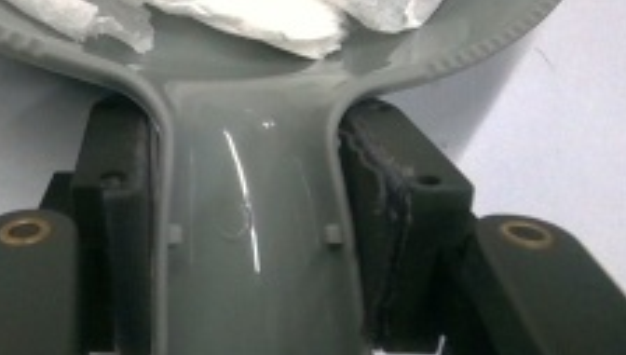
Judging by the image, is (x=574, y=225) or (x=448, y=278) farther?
(x=574, y=225)

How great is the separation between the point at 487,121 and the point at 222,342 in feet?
0.294

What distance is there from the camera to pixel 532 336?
0.210 feet

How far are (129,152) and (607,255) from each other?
0.111 m

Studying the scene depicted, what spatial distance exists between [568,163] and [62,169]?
112mm

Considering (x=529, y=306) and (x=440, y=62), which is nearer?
(x=529, y=306)

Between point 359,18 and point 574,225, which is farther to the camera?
point 574,225

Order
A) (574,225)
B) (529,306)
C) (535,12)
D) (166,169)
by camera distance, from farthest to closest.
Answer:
(574,225) → (535,12) → (166,169) → (529,306)

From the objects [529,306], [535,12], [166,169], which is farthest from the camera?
[535,12]

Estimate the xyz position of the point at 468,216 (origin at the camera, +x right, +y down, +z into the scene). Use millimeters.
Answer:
(19, 5, 82)

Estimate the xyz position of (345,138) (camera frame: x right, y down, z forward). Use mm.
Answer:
(5, -6, 97)

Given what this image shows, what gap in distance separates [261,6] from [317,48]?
14 millimetres

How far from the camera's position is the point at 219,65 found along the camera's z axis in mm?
115

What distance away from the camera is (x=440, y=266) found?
83 mm

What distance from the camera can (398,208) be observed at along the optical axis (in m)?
0.081

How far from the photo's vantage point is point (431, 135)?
0.139 meters

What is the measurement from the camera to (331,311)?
0.276 ft

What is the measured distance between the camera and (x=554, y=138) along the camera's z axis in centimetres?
15.1

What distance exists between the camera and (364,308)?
0.086m

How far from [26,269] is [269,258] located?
0.113 ft

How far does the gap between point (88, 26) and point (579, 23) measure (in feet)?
0.397

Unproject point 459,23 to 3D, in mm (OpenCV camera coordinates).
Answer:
(26, -28, 119)

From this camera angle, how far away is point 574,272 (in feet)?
0.246
